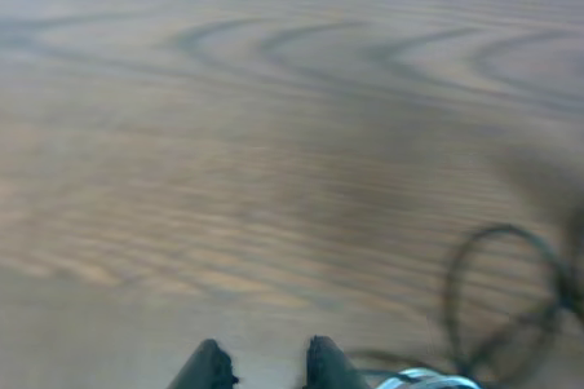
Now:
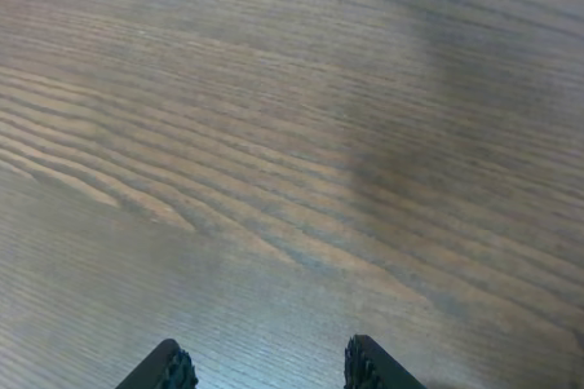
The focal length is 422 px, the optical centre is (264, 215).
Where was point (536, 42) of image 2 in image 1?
[356, 107]
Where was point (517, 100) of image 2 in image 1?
[349, 148]
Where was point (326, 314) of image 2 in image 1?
[233, 330]
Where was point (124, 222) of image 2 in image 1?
[59, 287]
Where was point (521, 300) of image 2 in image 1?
[376, 290]
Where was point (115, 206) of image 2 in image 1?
[50, 273]
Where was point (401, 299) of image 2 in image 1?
[289, 306]
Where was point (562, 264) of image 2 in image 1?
[400, 258]
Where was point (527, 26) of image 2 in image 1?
[348, 97]
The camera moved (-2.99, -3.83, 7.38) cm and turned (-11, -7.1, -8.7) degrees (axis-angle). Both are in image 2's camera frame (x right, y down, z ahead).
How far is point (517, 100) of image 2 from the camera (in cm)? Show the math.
Match in image 1: (349, 148)
Lens distortion: small
Without the rotation = (349, 148) rotated by (11, 7.1, 8.7) degrees = (427, 77)
Parallax in x = 427 - 517 = -90 px
Pixels from centre = 427 - 264 = 163 px
Depth = (focal length * move right - pixels from centre * move ahead) / parallax = (422 * (-2.99) - 163 * 7.38) / (-90) = (-1261.78 - 1202.94) / (-90) = -2464.72 / (-90) = 27.4 cm
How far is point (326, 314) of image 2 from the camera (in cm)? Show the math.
Match in image 1: (233, 330)
Lens distortion: small
Without the rotation = (233, 330) rotated by (11, 7.1, 8.7) degrees = (275, 244)
Parallax in y = 244 - 314 = -70 px
Pixels from centre = 244 - 215 = 29 px
Depth = (focal length * move down - pixels from centre * move ahead) / parallax = (422 * (-3.83) - 29 * 7.38) / (-70) = (-1616.26 - 214.02) / (-70) = -1830.28 / (-70) = 26.1 cm
